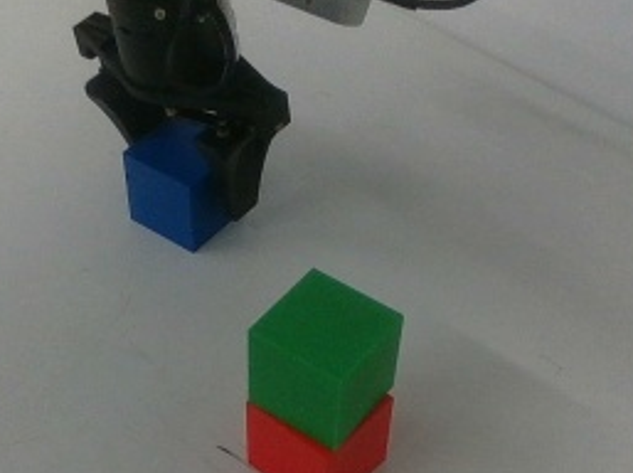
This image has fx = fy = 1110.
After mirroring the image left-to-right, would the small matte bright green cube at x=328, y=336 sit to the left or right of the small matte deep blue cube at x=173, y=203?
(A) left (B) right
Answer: A
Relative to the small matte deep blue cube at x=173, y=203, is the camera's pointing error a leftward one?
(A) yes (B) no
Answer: B
